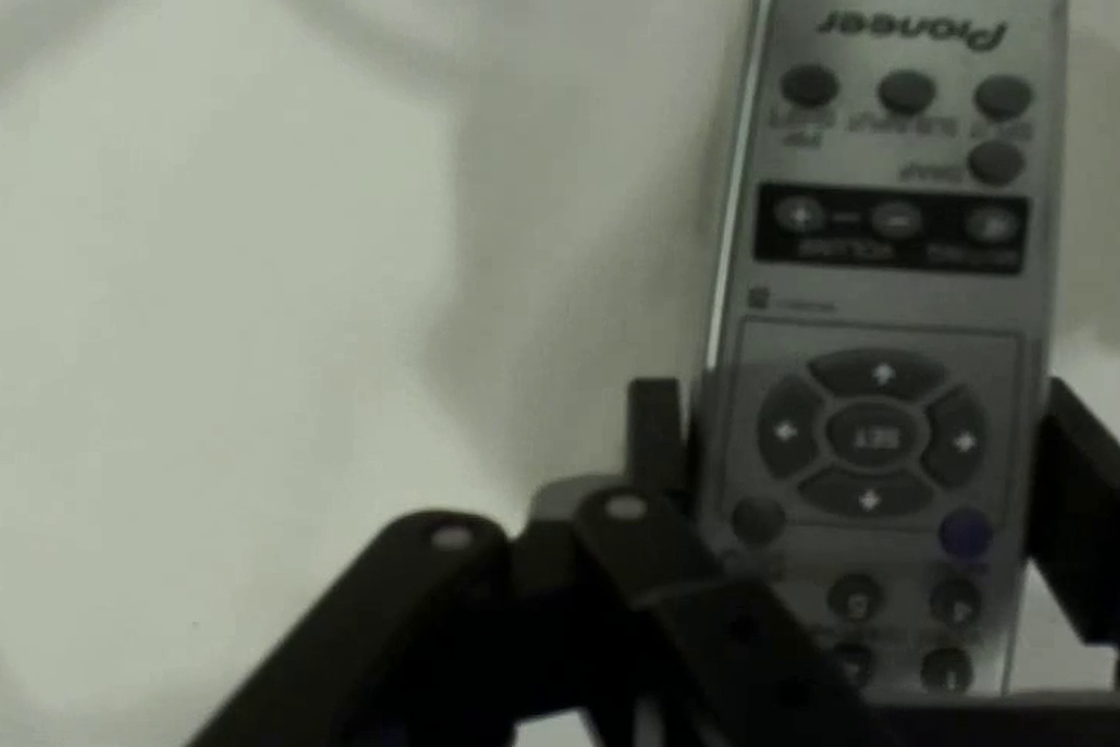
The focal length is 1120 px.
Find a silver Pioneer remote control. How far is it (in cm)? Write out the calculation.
Pixel: (874, 388)
Endpoints: (726, 212), (1057, 253)
Size in pixels = sqrt((1057 - 726)^2 + (253 - 212)^2) = 334 px
True size: about 4.3 cm
Distance = focal length * true size / size in pixels = 1120 * 4.3 / 334 = 14.4 cm
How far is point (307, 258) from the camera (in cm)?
20.4
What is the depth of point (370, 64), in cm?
20.0
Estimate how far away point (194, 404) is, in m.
0.207
